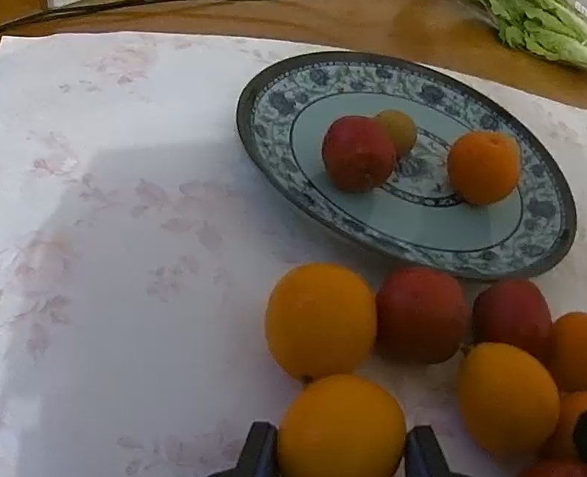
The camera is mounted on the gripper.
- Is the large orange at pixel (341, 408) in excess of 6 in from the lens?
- No.
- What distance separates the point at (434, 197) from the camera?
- 8.0 in.
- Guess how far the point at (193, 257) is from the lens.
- 6.4 in.
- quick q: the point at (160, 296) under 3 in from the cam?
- No.
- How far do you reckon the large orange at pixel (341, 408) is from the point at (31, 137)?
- 8.0 in.
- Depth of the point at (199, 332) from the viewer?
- 5.7 in.
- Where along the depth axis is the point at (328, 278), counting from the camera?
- 5.1 in.
